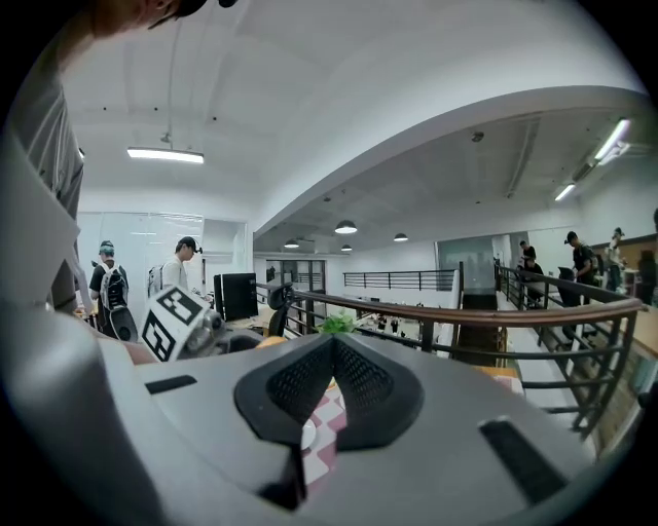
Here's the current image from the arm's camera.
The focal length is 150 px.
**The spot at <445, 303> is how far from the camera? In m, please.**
Close to 5.152 m.

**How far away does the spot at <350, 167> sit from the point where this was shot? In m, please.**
It's 1.261 m away.

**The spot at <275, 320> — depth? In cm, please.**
I'd estimate 93.5 cm.

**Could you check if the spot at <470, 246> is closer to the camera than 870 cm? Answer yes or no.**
yes

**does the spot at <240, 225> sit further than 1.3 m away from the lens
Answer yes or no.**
yes

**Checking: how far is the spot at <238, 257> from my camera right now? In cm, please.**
The spot at <238, 257> sits about 322.1 cm away.

